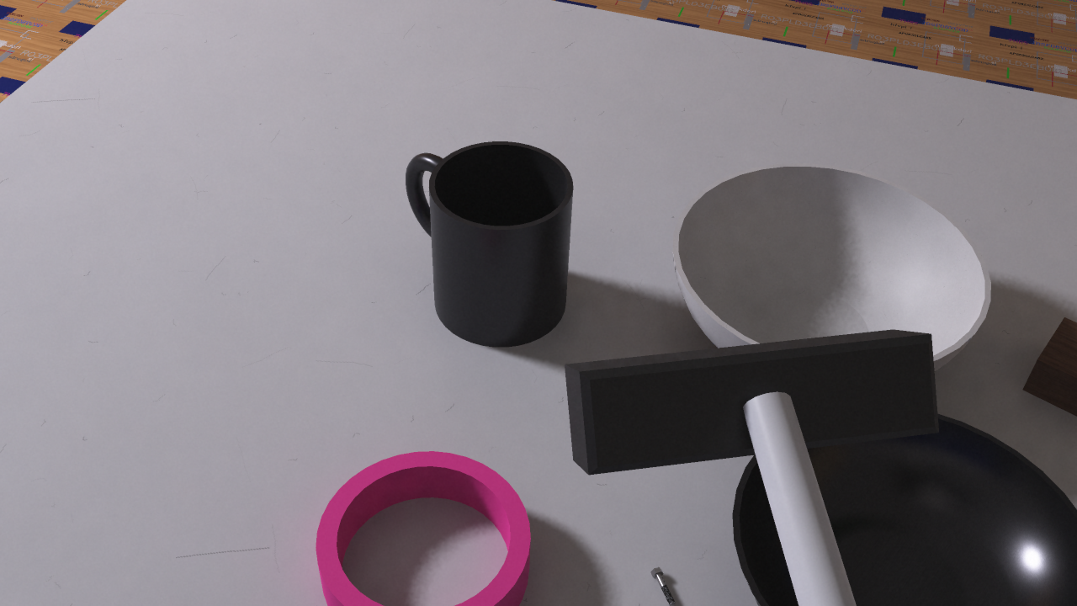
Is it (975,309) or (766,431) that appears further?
(975,309)

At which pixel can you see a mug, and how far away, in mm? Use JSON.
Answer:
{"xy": [494, 263], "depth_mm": 567}

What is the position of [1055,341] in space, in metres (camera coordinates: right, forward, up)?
(0.273, 0.592, -0.020)

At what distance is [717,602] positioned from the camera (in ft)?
1.638

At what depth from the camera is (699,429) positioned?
27.0 cm

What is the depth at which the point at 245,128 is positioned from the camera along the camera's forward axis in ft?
2.460

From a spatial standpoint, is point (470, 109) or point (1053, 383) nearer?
point (1053, 383)

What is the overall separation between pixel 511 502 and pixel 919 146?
0.418 m

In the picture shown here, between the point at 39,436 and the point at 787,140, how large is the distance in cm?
49.5

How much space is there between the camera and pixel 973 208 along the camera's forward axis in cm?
71.0

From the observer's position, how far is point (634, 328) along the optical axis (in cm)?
62.3

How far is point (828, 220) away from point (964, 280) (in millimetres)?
89

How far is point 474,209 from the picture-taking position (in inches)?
24.82

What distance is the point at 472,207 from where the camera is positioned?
2.061 feet

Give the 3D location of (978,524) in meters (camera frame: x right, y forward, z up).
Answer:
(0.204, 0.519, -0.103)

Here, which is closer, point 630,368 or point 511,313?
point 630,368

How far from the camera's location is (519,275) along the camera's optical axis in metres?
0.575

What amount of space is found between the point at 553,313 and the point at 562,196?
64mm
